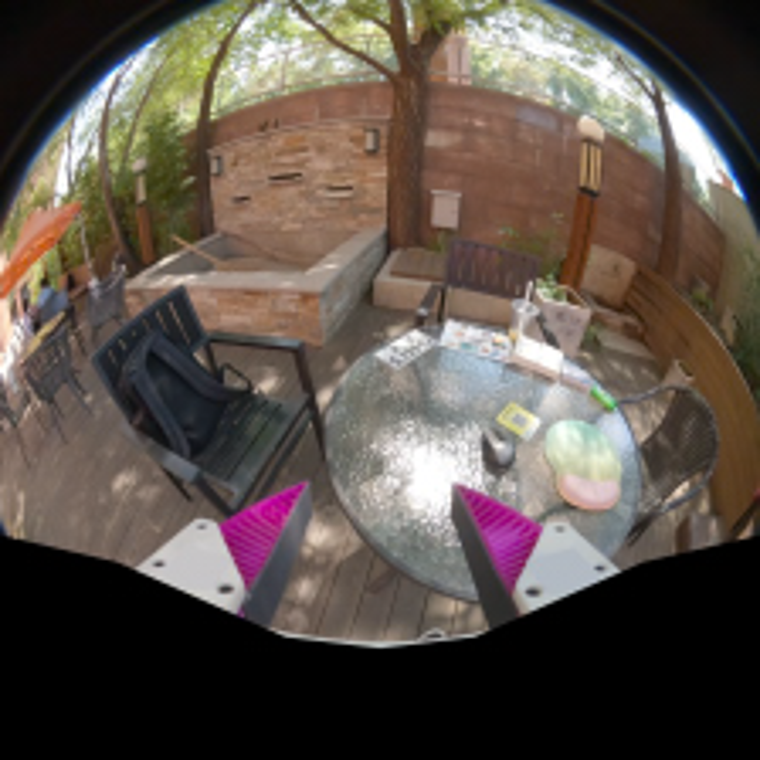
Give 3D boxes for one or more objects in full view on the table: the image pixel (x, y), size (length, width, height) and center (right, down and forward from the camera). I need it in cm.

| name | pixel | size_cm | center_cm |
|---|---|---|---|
| black computer mouse | [500, 449] | [8.5, 5.1, 3.1] | [23.2, 13.4, 54.2] |

